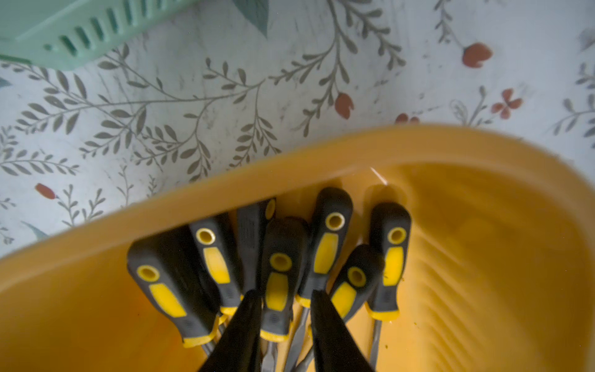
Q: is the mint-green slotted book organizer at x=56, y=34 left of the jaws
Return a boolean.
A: True
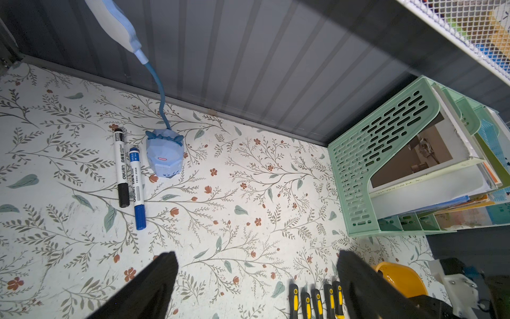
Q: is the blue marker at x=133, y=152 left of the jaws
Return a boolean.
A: True
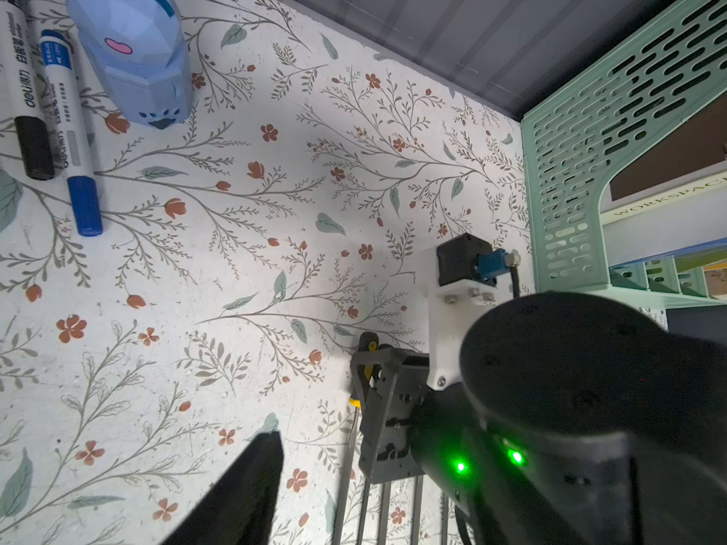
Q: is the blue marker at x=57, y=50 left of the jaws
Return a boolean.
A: True
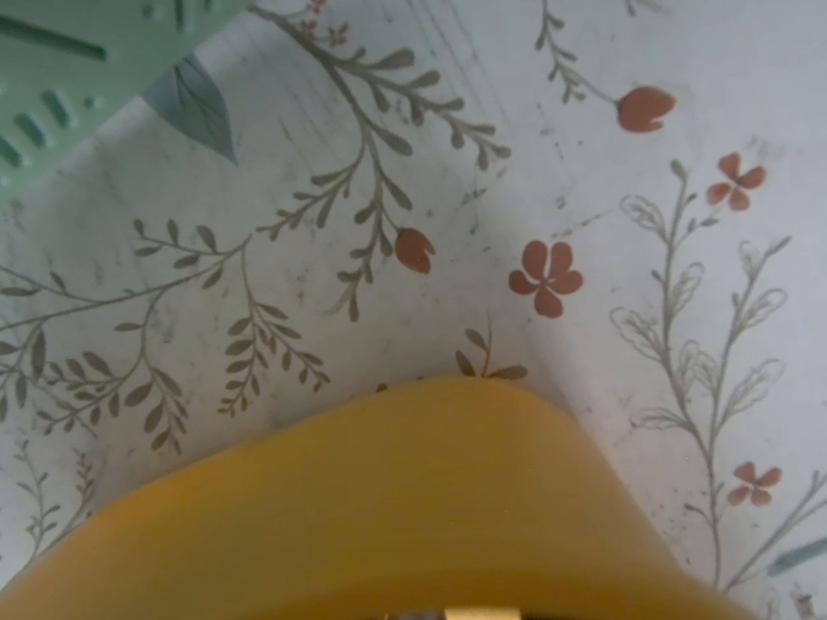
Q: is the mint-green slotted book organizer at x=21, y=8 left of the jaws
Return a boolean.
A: True
